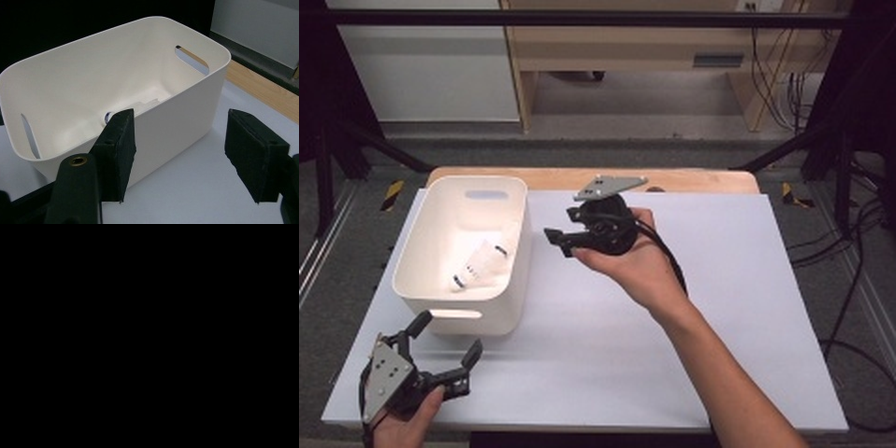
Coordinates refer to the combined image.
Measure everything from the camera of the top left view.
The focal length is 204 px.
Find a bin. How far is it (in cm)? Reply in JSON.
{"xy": [120, 76], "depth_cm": 37.5}
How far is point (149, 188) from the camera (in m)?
0.293
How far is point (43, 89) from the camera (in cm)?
30.0
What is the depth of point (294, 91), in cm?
128.6
